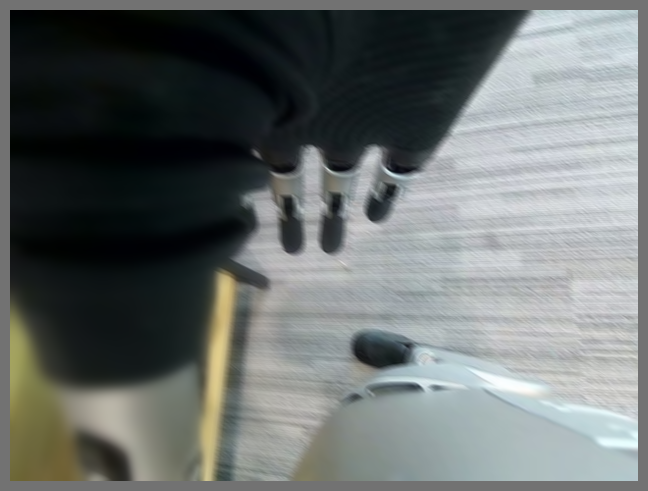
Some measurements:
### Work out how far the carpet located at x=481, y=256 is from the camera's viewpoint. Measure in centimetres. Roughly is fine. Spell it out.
Fifty-two centimetres

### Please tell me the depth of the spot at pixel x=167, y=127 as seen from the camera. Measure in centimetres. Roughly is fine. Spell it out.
Four centimetres

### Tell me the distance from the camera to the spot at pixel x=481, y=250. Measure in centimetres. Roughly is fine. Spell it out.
Fifty-three centimetres

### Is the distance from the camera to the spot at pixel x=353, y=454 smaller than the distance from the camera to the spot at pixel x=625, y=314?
Yes

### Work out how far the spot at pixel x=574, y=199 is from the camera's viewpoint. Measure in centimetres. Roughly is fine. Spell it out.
Fifty centimetres

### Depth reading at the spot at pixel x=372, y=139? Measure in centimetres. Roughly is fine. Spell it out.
Eight centimetres

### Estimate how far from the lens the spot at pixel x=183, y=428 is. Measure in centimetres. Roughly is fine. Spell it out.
Six centimetres

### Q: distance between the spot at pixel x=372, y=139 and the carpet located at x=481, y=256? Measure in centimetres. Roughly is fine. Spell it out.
Fifty-three centimetres

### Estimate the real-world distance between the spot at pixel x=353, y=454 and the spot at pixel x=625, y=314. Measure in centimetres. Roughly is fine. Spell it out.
Fifty-seven centimetres

